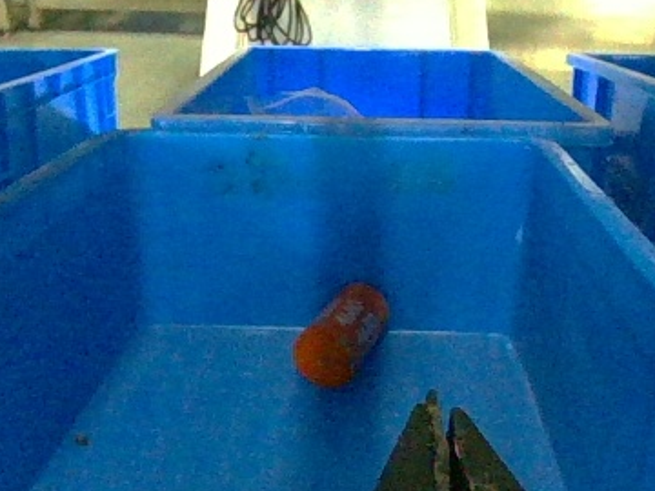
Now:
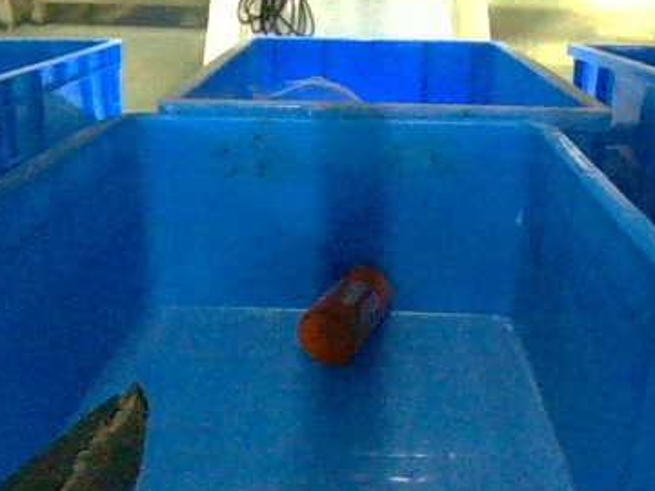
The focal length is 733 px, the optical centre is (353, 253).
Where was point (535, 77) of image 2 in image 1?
[534, 88]
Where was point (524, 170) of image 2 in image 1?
[525, 186]
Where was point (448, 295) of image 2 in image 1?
[447, 313]
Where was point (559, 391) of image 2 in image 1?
[561, 417]
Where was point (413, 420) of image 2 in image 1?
hidden
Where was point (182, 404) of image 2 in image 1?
[175, 429]
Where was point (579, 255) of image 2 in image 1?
[582, 279]
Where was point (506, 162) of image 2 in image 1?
[506, 179]
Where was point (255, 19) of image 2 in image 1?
[252, 27]
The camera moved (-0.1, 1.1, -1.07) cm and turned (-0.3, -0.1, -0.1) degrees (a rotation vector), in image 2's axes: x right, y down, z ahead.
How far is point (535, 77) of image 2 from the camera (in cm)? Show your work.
In image 1: (534, 88)
Lens distortion: small
Without the rotation = (534, 88) rotated by (0.3, 0.1, 0.1) degrees = (536, 84)
Shift in y = 84 - 77 = 7 px, too small to triangulate
Estimated depth ≈ 73.9 cm
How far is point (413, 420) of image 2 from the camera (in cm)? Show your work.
In image 1: hidden, so can't triangulate
Estimated depth ≈ 45.5 cm
